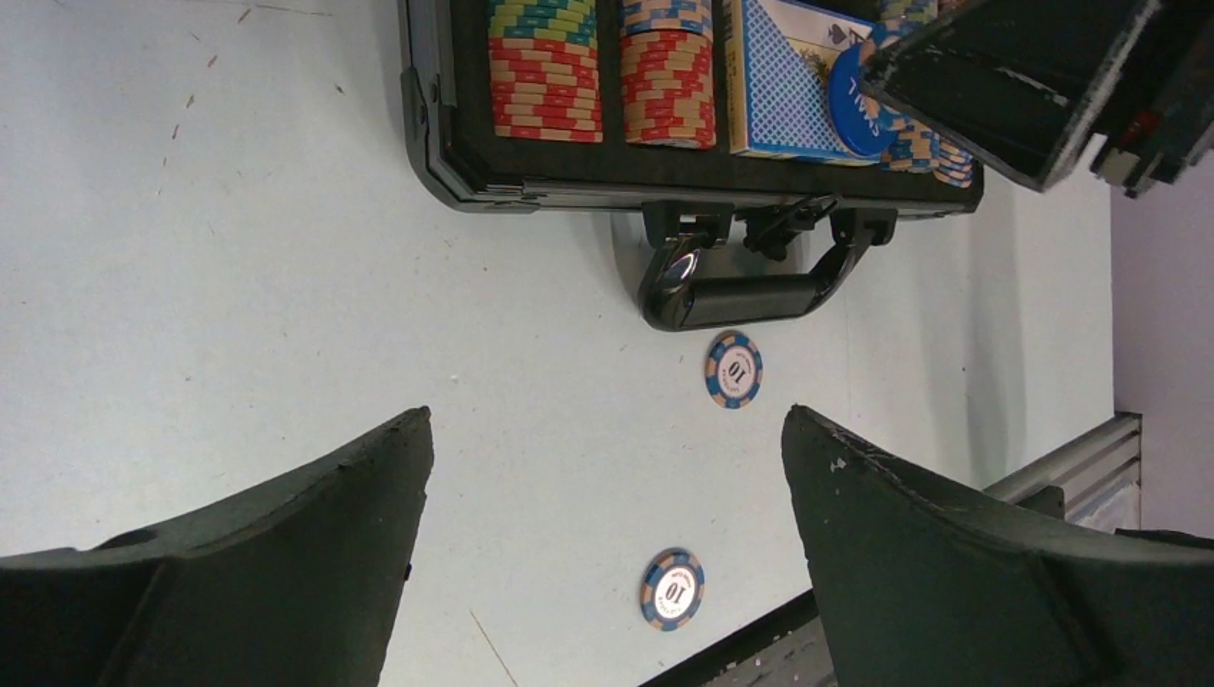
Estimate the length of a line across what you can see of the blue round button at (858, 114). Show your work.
Real size ≈ 4.6 cm
Opposite edges: (837, 59), (874, 155)
Size in the image = √((874 - 837)² + (155 - 59)²) = 103 px
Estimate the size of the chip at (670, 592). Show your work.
Real size ≈ 4.0 cm
Opposite edges: (657, 627), (687, 551)
Size in the image = √((687 - 657)² + (627 - 551)²) = 82 px
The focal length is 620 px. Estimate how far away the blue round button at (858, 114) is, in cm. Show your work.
Depth = focal length × real size / size in the image = 620 × 4.6 / 103 = 27.7 cm
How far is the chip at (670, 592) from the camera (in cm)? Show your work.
Depth = focal length × real size / size in the image = 620 × 4.0 / 82 = 30.2 cm
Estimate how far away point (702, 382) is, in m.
0.32
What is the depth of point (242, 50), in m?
0.20
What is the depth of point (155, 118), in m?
0.19
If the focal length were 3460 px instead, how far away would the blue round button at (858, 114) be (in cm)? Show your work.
Depth = focal length × real size / size in the image = 3460 × 4.6 / 103 = 154.5 cm
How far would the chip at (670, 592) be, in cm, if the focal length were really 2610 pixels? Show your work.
Depth = focal length × real size / size in the image = 2610 × 4.0 / 82 = 127.3 cm
